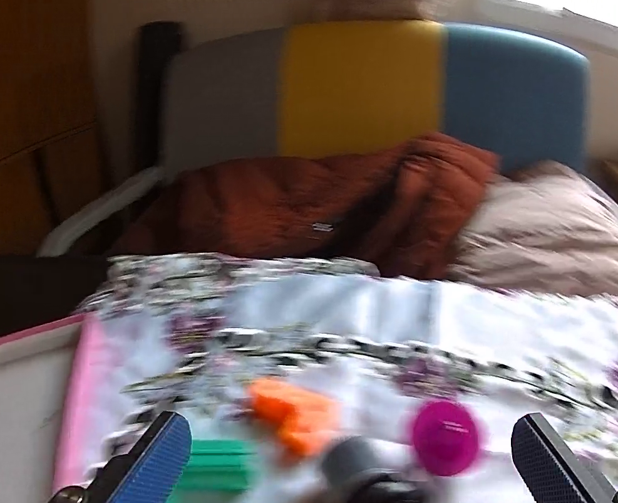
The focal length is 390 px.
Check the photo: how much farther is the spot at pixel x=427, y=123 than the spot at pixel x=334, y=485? I'd say 625 millimetres.
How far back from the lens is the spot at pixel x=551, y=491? I'd estimate 67 millimetres.
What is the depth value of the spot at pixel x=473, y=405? It's roughly 261 millimetres from the lens.
